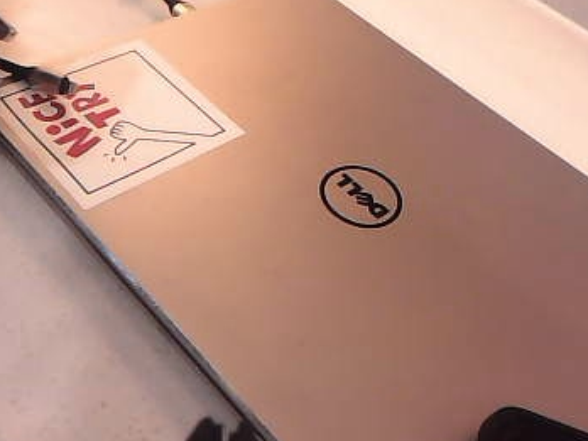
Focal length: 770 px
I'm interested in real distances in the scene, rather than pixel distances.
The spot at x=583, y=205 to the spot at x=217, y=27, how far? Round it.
9 inches

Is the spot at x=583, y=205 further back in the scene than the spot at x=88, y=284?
Yes

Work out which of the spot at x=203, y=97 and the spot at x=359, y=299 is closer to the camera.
The spot at x=359, y=299

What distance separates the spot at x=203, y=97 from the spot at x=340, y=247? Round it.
4 inches

